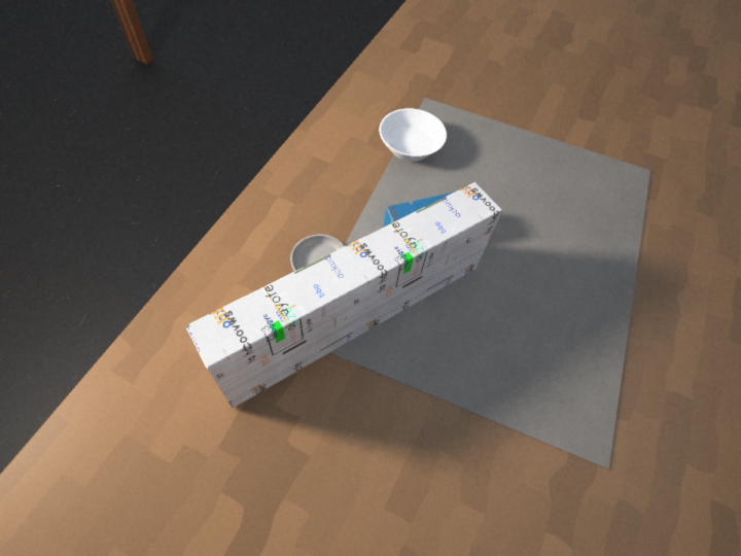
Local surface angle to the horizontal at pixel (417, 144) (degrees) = 0
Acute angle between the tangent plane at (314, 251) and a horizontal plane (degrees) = 0
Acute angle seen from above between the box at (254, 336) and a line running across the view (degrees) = 33
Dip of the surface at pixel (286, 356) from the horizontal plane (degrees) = 90
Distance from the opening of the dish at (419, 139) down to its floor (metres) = 0.015
